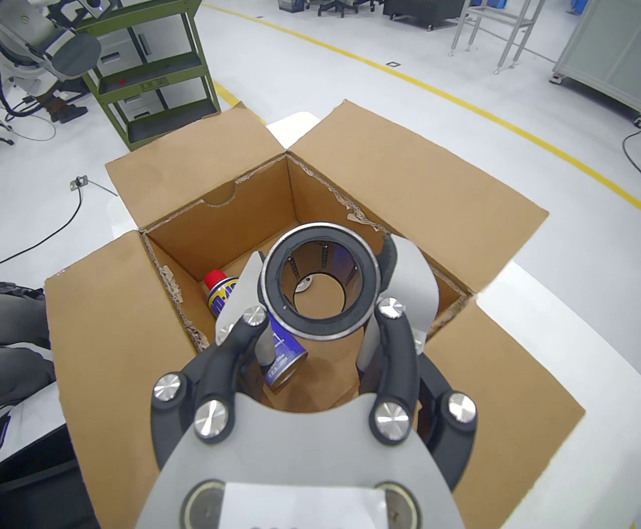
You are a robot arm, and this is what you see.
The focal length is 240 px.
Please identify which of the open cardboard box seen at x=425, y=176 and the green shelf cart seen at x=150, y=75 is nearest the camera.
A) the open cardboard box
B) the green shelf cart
A
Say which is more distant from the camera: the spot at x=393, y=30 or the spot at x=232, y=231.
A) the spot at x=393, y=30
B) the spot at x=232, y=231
A
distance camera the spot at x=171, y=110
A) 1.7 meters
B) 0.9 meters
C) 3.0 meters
A
